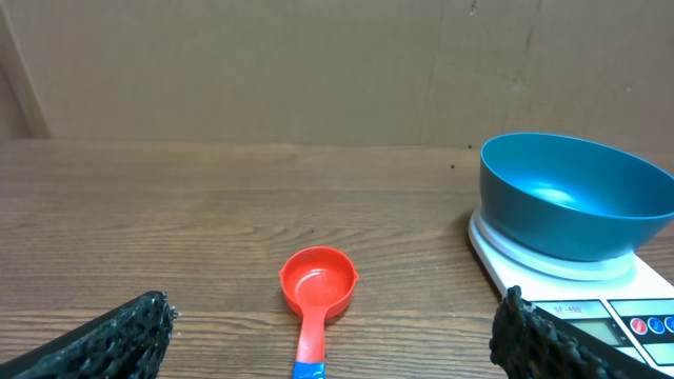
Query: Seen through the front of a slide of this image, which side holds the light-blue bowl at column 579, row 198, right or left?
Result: Right
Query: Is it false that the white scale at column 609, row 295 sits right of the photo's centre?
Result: No
